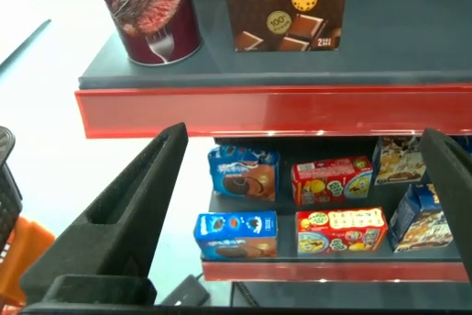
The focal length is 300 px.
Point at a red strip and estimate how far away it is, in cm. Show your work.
Position in the image: (325, 108)
Edges: (323, 86), (324, 135)
Apparent span = sqrt((324 - 323)^2 + (135 - 86)^2) = 49 px
True span ≈ 3.9 cm
Distance from the camera = focal length * true span / apparent span = 300 * 3.9 / 49 = 23.9 cm
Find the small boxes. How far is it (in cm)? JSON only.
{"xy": [330, 183], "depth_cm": 56.9}
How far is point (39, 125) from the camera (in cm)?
153.7
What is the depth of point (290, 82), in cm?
23.1
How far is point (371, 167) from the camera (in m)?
0.565
